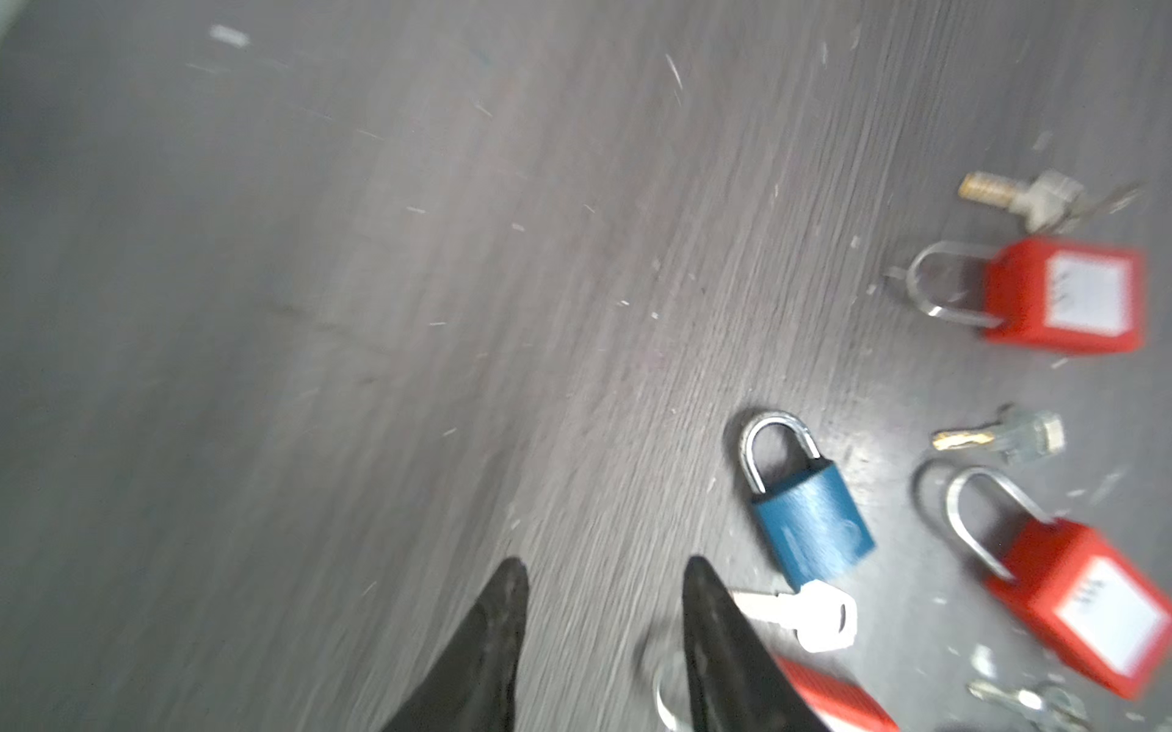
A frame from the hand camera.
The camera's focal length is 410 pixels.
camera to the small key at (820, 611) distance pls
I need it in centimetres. 16.9 centimetres.
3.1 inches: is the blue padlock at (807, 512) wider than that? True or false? False.
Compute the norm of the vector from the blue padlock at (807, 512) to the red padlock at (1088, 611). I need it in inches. 4.1 inches.
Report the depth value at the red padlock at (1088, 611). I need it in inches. 5.9 inches.
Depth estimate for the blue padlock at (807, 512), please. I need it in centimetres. 16.0 centimetres.
